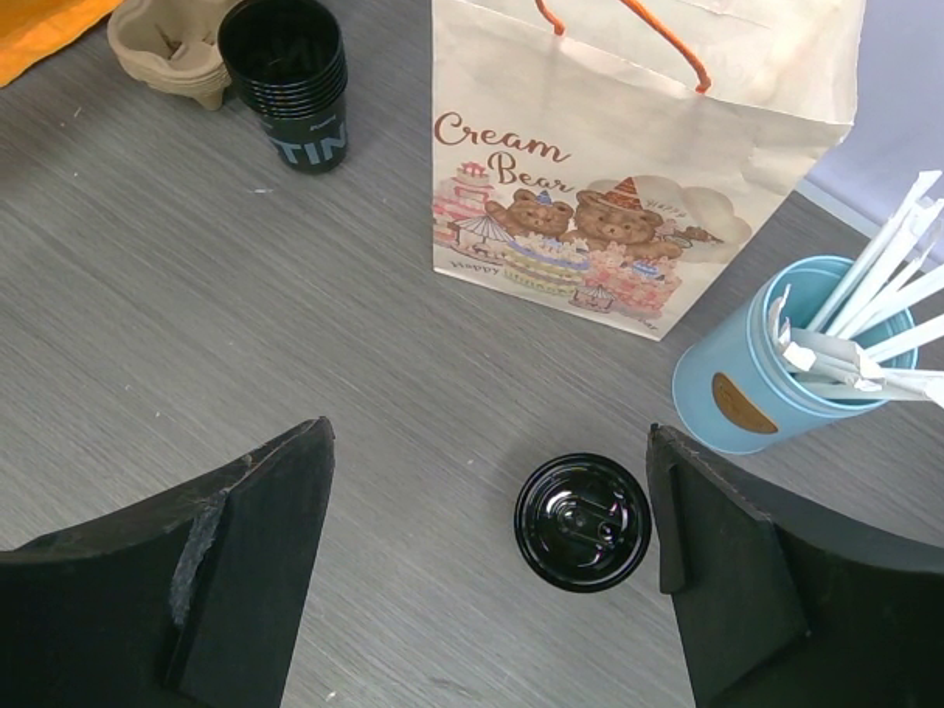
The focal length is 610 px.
Suppose an object were set at the exact midpoint of the cup and the black round lid. Would it show up right of the cup in the image?
(a) yes (b) no
(b)

Cutting away the image from the bottom up, is the cup gone before the black round lid?
(a) no (b) yes
(a)

Horizontally speaking, is the black round lid between the cup and the left edge of the image?
(a) no (b) yes
(b)

